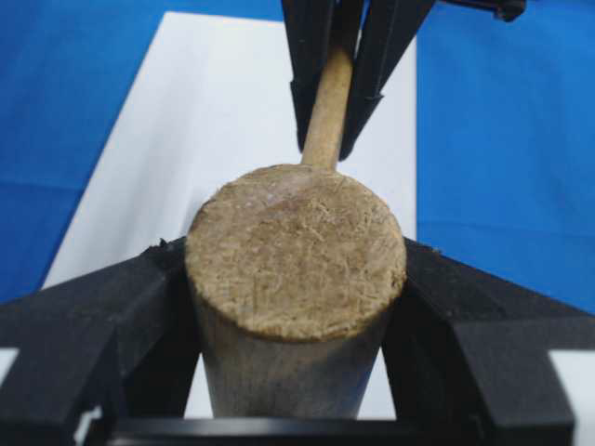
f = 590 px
[request] dist the spot at pixel (165, 295) to the spot at pixel (213, 221), in cm? Use a full sentence.
[reply] The estimated distance from the spot at pixel (213, 221) to the spot at pixel (165, 295) is 1.7 cm.
[request] How far is the spot at pixel (26, 129) beyond the spot at pixel (213, 221) as seen from the camera, in cm? Use a full sentence.
[reply] The range offset of the spot at pixel (26, 129) beyond the spot at pixel (213, 221) is 32.4 cm.
[request] Who is nearer to the camera, the spot at pixel (399, 71) or the spot at pixel (165, 295)? Use a full sentence.
[reply] Looking at the spot at pixel (399, 71) and the spot at pixel (165, 295), the camera sits closer to the spot at pixel (165, 295).
[request] Give the depth of the spot at pixel (103, 138) relative to the camera. Report lengths in cm. Use a full sentence.
[reply] The distance between the camera and the spot at pixel (103, 138) comes out to 43.4 cm.
[request] What's the depth to the spot at pixel (337, 332), in cm? Use a full sentence.
[reply] From the viewpoint of this photo, the spot at pixel (337, 332) is 9.7 cm away.
[request] What depth does the camera see the spot at pixel (521, 400) at, in cm? Use a full sentence.
[reply] In camera coordinates, the spot at pixel (521, 400) has a depth of 7.7 cm.
